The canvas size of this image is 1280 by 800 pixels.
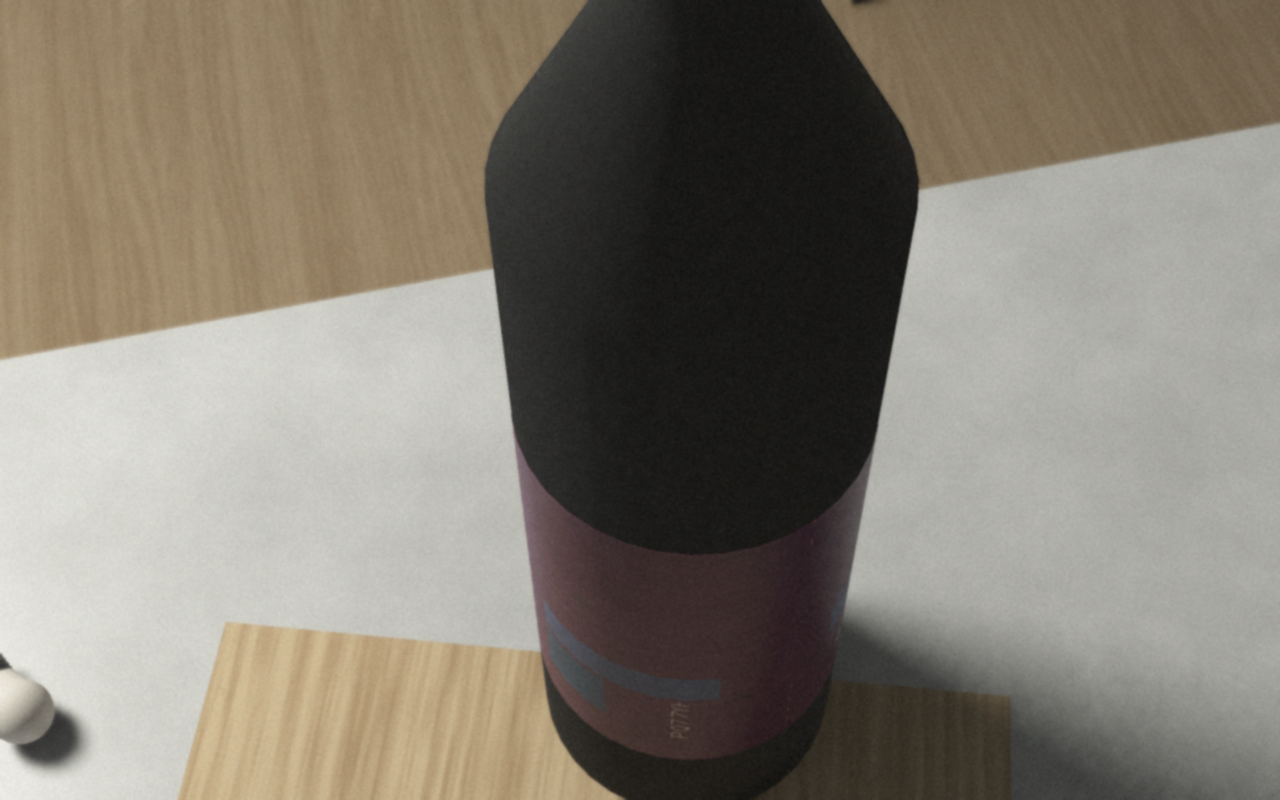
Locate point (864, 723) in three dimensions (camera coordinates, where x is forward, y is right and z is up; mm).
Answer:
(535, 69, -99)

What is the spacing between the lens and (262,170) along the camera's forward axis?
1702 millimetres

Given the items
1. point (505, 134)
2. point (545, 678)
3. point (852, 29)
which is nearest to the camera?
point (505, 134)

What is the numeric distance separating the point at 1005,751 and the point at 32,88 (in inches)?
58.99

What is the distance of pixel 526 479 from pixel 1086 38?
151.5 centimetres

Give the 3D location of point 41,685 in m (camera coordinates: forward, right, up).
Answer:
(0.531, -0.182, -0.087)

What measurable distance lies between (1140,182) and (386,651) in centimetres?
33.3

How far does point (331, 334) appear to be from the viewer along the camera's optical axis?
0.622m

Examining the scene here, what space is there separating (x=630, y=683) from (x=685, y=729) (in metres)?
0.027

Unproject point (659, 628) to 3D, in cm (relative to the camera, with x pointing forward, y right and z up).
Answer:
(42.3, 0.5, -5.5)

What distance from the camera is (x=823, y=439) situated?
1.209 ft

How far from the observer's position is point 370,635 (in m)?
0.554

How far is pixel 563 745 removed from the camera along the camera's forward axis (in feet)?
1.744

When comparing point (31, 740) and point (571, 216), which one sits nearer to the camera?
point (571, 216)

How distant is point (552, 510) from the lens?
1.332ft

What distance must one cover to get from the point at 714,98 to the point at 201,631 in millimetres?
319

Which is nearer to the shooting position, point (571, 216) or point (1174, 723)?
point (571, 216)

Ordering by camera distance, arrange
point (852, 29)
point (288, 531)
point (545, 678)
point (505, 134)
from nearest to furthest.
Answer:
point (505, 134)
point (545, 678)
point (288, 531)
point (852, 29)

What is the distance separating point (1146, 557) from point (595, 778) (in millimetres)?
194

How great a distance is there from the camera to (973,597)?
560 mm

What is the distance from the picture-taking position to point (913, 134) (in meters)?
1.721

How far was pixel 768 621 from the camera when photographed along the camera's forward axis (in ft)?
1.399

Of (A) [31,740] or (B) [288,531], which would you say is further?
(B) [288,531]
